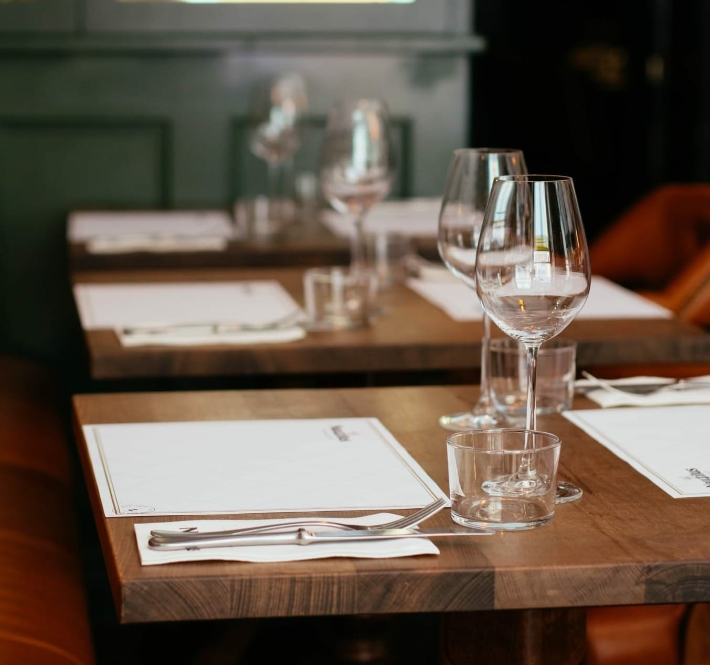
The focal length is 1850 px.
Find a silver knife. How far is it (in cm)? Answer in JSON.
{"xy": [315, 538], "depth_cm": 123.0}
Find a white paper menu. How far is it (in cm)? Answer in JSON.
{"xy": [254, 466], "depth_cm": 141.9}
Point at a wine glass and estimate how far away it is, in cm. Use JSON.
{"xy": [532, 277], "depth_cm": 132.7}
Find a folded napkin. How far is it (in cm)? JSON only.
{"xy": [281, 549], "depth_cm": 122.4}
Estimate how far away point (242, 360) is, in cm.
185.2
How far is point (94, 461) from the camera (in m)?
1.43
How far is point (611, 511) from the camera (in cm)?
131.3
